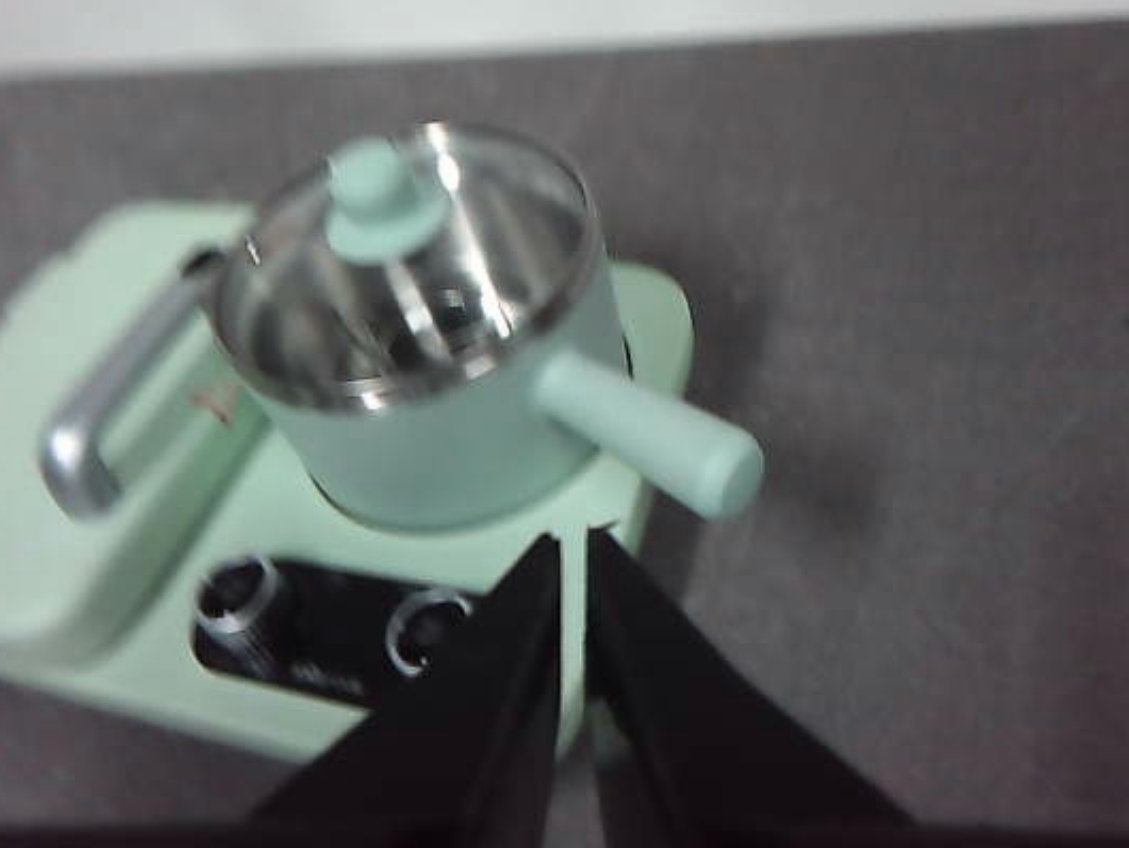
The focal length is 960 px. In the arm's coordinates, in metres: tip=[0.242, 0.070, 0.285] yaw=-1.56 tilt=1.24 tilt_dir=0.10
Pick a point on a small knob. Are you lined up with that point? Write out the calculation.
Small knob: pixel (378, 194)
Going straight down, the gripper lands: below the image
Offset right in the image ≈ -0.091 m
Offset up in the image ≈ 0.225 m
Image right, in the arm's axes = (cos(yaw), sin(yaw)) = (cos(-1.56), sin(-1.56)) = (0.011, -1.000)
Image up, in the arm's axes = (-sin(yaw), cos(yaw)) = (1.000, 0.011)
Move = offset right × image right + offset up × image up = -0.091 × (0.011, -1.000) + 0.225 × (1.000, 0.011) = (0.224, 0.093) m
Target = tip + move = (0.242, 0.070) + (0.224, 0.093) = (0.466, 0.163) m
Length of the move = √(0.224² + 0.093²) = 0.243 m
Lined up (within 0.02 m)? 0.243 ≥ 0.02, so no
